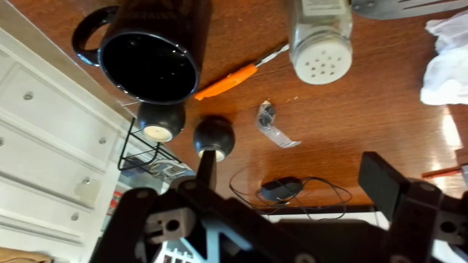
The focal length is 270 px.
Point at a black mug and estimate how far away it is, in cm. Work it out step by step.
Location: (148, 55)
Opposite edges: (75, 52), (204, 52)
Span in the image = 204 - 75 = 129 px
Actual span ≈ 11.2 cm
Distance = focal length · actual span / span in the image = 270 · 11.2 / 129 = 23.4 cm
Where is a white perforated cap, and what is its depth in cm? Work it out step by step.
Location: (324, 58)
Opposite edges: (295, 70), (351, 54)
Span in the image = √((351 - 295)² + (70 - 54)²) = 58 px
Actual span ≈ 4.0 cm
Distance = focal length · actual span / span in the image = 270 · 4.0 / 58 = 18.6 cm
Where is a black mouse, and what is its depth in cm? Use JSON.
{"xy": [278, 190], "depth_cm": 60.9}
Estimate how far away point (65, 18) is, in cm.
29.3
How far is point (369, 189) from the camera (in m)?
0.148
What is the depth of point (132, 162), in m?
1.655
